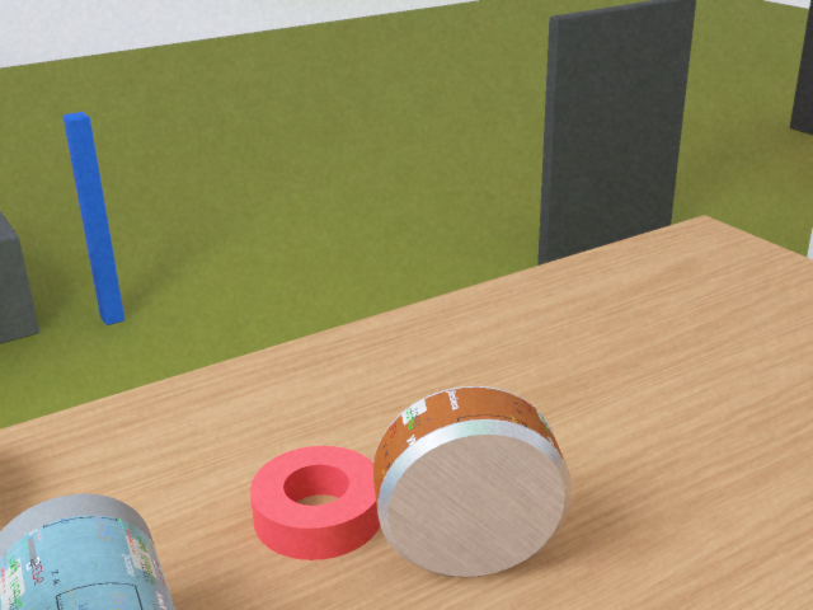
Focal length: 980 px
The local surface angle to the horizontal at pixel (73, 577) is 0°.
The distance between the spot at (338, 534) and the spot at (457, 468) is 7.7 centimetres.
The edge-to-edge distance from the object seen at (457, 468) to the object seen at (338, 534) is 0.9 centimetres.
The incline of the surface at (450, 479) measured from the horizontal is 90°.
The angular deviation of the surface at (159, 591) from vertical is 31°.
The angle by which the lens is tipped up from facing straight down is 63°.
